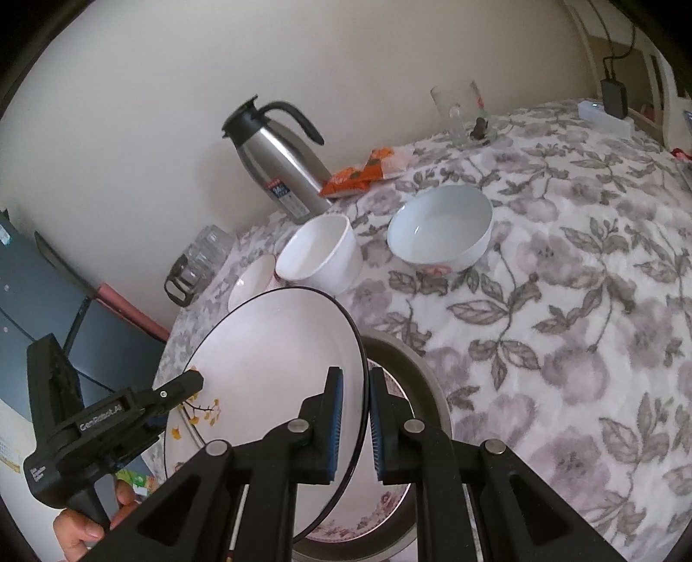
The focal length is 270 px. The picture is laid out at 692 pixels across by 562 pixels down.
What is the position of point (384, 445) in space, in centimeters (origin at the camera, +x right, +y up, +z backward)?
(1.0, -4.2, -7.2)

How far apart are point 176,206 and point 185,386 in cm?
79.7

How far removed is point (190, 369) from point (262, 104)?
1.920 ft

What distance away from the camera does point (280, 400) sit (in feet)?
0.551

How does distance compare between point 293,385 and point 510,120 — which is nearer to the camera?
point 293,385

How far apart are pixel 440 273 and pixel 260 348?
171mm

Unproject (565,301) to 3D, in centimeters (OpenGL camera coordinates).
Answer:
(19.0, 0.3, -18.0)

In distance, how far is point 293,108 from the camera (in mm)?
361

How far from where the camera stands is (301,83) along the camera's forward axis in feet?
1.372

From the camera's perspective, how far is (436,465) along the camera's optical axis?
0.195 ft

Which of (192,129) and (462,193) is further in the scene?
(192,129)

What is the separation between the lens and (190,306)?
0.702 metres

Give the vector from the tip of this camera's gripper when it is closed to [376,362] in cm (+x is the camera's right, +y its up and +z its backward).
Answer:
(2.1, -1.5, -10.6)

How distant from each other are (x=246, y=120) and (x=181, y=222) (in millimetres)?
559

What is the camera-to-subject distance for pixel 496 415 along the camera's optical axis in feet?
0.568

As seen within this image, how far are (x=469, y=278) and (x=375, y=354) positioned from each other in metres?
0.124

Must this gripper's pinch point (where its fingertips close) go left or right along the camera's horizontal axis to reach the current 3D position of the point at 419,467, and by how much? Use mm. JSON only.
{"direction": "right", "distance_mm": 18}

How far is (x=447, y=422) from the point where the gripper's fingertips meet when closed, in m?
0.087

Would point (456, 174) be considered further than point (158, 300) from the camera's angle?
No

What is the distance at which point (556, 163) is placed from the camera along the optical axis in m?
0.247

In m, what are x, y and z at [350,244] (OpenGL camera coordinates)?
(-0.001, 0.074, -0.320)

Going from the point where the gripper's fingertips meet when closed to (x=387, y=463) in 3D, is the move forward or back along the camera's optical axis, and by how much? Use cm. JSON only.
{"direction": "back", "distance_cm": 6.3}

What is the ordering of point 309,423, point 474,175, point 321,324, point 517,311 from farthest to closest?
point 474,175 → point 517,311 → point 321,324 → point 309,423

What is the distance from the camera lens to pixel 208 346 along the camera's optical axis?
0.668 ft

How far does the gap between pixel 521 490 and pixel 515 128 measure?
1.732 ft

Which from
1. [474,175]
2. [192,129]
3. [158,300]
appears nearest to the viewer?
[474,175]

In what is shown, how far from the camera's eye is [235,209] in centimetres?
71.0
